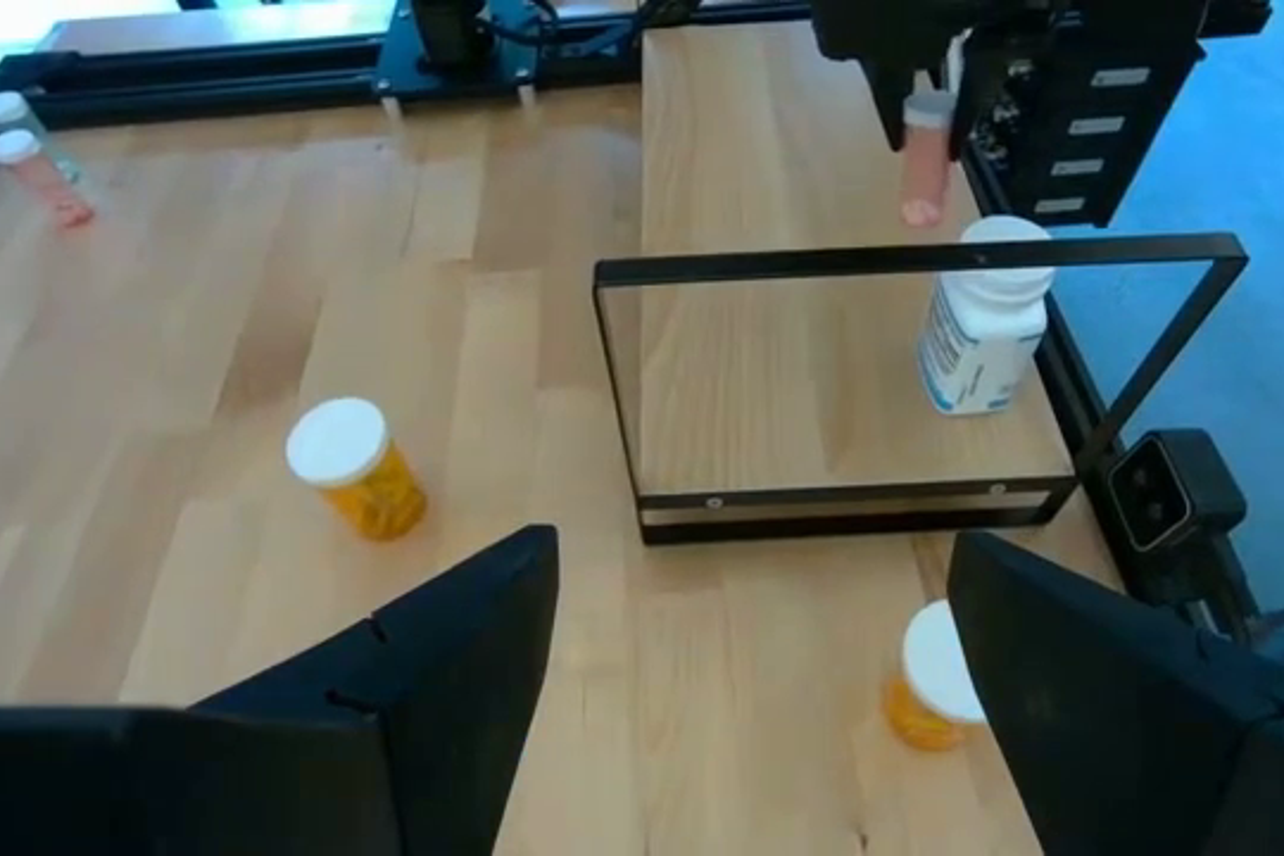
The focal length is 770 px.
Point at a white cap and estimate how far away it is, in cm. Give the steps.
Position in the image: (338, 436)
Endpoints: (286, 455), (385, 430)
Span in the image = √((385 − 286)² + (455 − 430)²) = 102 px
True span ≈ 4.5 cm
Depth = focal length × true span / span in the image = 770 × 4.5 / 102 = 34.0 cm
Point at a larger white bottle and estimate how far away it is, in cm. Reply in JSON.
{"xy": [983, 331], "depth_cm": 32.0}
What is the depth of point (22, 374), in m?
0.465
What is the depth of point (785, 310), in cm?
40.9
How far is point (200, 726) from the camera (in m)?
0.041
